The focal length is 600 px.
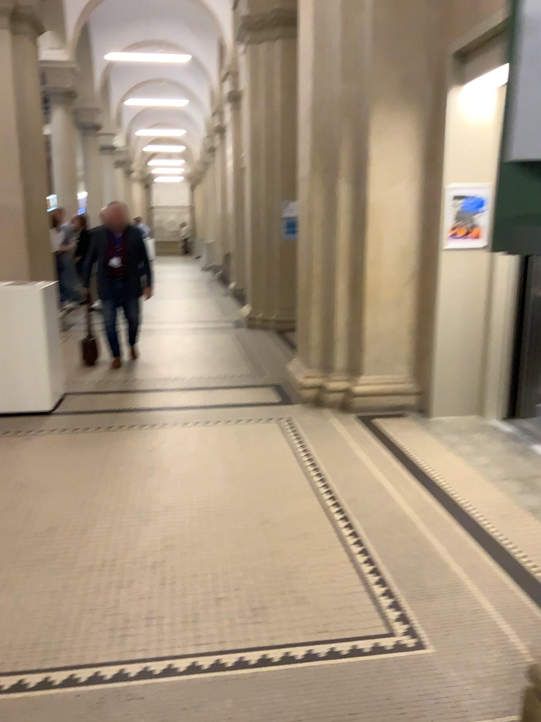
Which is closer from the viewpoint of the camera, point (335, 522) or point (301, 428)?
point (335, 522)

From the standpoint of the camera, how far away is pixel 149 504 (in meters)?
3.19

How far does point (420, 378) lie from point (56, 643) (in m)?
3.40

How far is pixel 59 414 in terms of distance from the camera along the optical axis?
184 inches

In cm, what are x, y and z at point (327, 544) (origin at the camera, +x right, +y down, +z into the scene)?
(26, 86, 279)

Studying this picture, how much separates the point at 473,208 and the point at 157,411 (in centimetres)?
281

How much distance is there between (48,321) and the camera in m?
4.73

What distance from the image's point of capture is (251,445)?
158 inches

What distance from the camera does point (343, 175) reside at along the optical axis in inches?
182

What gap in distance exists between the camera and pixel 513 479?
3508mm

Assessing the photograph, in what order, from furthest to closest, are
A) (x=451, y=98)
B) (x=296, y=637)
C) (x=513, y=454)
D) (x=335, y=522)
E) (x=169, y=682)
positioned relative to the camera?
1. (x=451, y=98)
2. (x=513, y=454)
3. (x=335, y=522)
4. (x=296, y=637)
5. (x=169, y=682)

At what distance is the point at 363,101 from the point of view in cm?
450

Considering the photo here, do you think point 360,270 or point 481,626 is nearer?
point 481,626

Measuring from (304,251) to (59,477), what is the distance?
8.52 feet

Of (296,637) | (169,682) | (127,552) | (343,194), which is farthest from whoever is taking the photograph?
(343,194)

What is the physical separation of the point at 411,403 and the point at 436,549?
216 cm

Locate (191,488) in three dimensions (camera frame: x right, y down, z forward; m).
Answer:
(-0.45, 0.73, 3.39)

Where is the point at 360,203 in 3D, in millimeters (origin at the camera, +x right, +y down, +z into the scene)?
(690, -1207, 4652)

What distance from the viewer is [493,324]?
4508 millimetres

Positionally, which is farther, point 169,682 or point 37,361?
point 37,361

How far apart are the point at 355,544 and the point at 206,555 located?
2.27ft

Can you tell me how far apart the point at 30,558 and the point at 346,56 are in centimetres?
395

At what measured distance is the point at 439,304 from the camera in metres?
4.50
